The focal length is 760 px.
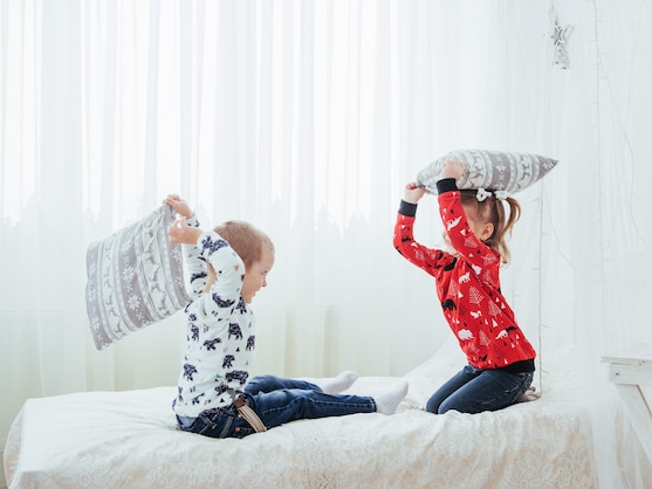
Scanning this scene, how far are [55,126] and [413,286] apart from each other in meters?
1.58

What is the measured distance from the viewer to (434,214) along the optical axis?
3.28 metres

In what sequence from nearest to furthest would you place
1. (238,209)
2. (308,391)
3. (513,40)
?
1. (308,391)
2. (513,40)
3. (238,209)

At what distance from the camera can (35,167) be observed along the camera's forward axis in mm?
2763

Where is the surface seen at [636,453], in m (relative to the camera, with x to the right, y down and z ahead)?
(0.75, 0.50, 1.83)

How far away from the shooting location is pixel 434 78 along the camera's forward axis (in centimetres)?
330

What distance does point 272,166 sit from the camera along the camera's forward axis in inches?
122

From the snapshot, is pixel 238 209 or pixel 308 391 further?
pixel 238 209

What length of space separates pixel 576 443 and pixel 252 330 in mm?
844

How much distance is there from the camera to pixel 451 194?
6.68 feet

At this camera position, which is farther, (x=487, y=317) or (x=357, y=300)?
(x=357, y=300)

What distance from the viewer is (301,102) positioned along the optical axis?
10.2ft

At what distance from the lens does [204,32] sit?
9.68 ft

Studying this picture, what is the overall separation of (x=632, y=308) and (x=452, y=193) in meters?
0.54

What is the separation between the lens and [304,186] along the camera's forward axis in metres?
3.11

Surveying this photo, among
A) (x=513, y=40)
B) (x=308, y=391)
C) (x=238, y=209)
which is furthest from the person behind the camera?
(x=238, y=209)

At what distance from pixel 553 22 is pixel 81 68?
165 cm

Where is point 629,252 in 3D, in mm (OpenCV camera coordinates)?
(759, 19, 1898)

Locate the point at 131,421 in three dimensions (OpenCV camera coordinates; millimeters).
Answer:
(-486, 443, 1920)

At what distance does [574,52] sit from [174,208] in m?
1.13

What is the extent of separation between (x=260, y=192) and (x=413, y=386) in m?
1.06

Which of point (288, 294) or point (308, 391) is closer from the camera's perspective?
point (308, 391)

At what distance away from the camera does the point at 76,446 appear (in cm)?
168
